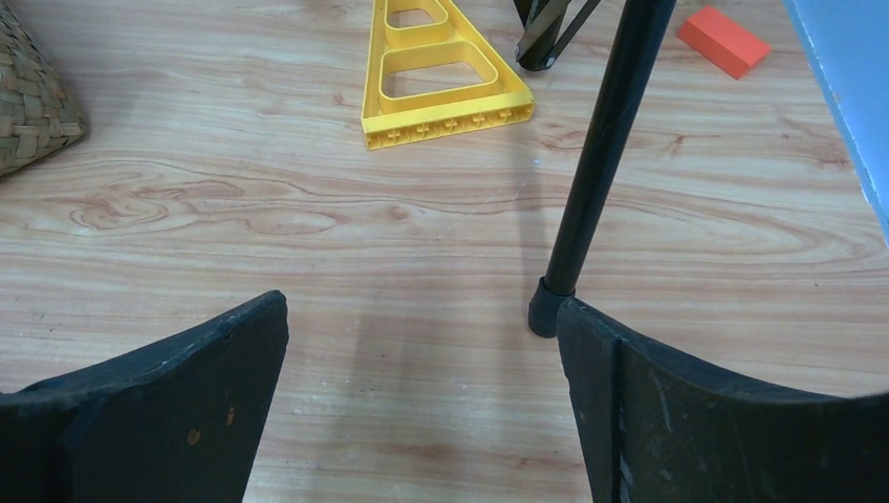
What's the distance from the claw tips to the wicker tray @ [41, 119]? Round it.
roughly 0.21 m
